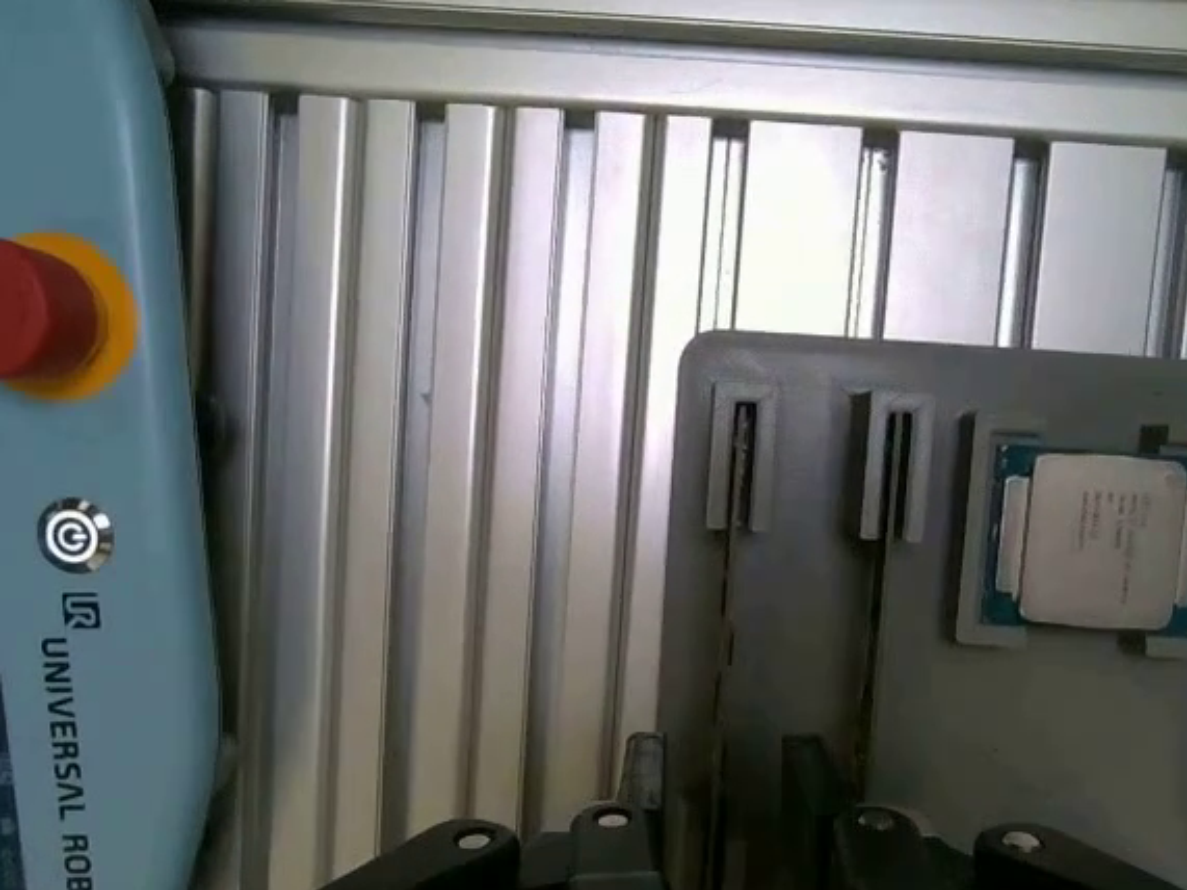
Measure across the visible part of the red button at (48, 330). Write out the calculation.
Real size ~ 2.6 cm
Edge pixels: (48, 254), (48, 377)
Size in pixels = 377 - 254 = 123 px
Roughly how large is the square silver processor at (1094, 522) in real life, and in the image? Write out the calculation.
Real size ~ 4.2 cm
Edge pixels: (1094, 456), (1094, 626)
Size in pixels = 626 - 456 = 170 px
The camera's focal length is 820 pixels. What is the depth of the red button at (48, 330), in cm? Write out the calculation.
Depth = focal length * real size / size in pixels = 820 * 2.6 / 123 = 17.3 cm
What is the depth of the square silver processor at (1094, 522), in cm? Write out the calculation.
Depth = focal length * real size / size in pixels = 820 * 4.2 / 170 = 20.3 cm
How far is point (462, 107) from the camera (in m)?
0.220
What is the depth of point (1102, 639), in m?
0.213
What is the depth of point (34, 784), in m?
0.197
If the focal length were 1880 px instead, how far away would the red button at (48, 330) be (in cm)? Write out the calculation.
Depth = focal length * real size / size in pixels = 1880 * 2.6 / 123 = 39.7 cm
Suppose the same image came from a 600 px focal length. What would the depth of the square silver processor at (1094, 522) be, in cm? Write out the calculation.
Depth = focal length * real size / size in pixels = 600 * 4.2 / 170 = 14.8 cm
